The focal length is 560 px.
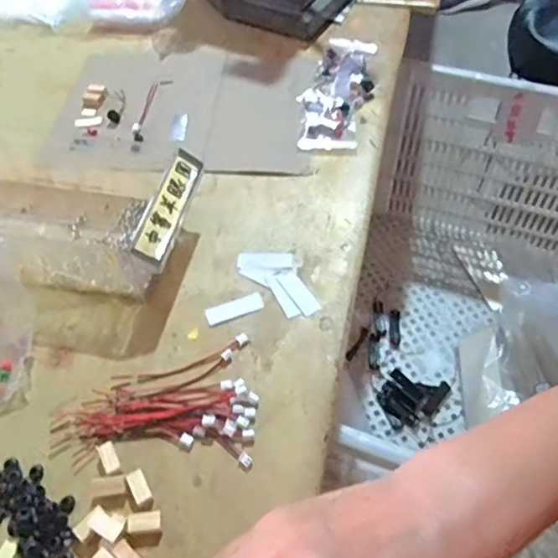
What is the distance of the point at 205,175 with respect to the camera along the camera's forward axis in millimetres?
551

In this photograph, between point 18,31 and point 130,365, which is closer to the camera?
point 130,365

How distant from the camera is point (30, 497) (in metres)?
0.365

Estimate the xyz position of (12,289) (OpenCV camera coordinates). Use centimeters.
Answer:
(-22.3, 0.9, 46.6)

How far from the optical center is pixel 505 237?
3.309ft

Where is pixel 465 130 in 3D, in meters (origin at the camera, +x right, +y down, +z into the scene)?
(0.301, -0.240, 0.901)

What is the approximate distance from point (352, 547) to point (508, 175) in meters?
0.847

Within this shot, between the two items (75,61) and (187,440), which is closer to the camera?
(187,440)

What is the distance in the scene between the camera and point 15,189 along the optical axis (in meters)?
0.548

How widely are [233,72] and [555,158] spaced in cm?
53.4

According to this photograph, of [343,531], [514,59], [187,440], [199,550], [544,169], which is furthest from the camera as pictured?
[514,59]

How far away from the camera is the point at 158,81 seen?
2.139ft

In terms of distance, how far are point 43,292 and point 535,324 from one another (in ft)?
1.994

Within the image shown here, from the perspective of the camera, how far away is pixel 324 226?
510 mm

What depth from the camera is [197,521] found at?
0.357 m

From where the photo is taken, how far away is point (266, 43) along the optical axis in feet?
2.317

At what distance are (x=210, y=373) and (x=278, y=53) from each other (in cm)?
43.6

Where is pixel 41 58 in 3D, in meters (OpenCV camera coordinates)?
(-0.297, -0.276, 0.697)

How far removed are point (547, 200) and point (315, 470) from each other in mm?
754

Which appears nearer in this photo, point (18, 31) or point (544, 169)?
point (18, 31)

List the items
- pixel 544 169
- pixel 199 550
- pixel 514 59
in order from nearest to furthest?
pixel 199 550
pixel 544 169
pixel 514 59

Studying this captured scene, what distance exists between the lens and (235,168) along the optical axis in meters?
0.562

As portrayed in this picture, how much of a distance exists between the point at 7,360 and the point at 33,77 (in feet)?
1.315
